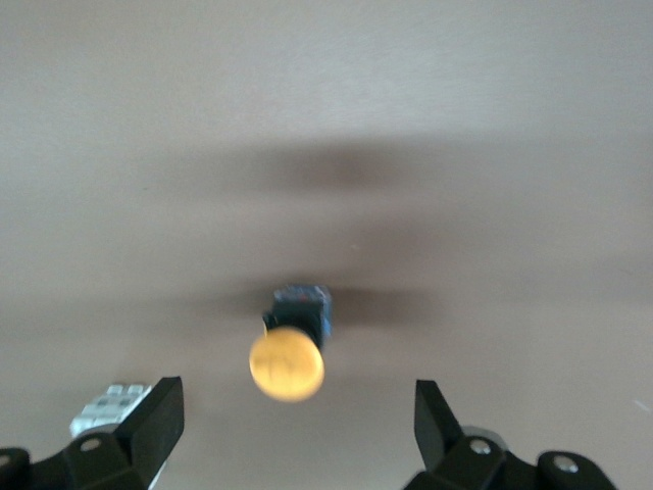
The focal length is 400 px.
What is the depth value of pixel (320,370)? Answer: Around 20.3 cm.
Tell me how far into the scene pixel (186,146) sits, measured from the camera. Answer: Around 24.7 cm.
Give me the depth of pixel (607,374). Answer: Around 27.0 cm.
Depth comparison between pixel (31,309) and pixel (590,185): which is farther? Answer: Pixel (31,309).
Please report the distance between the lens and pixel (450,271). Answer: Around 25.8 cm.
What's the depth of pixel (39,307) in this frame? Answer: Around 28.7 cm.
